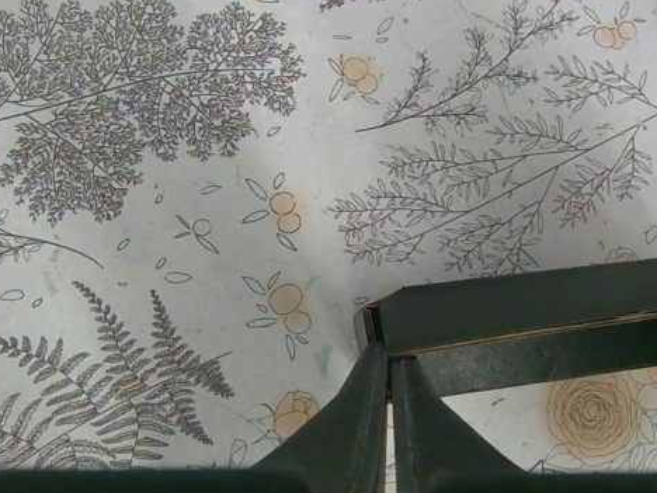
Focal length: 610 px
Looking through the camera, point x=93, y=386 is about 9.1 inches away.
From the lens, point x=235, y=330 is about 9.1 inches away.
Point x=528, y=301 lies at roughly 6.2 inches from the camera.
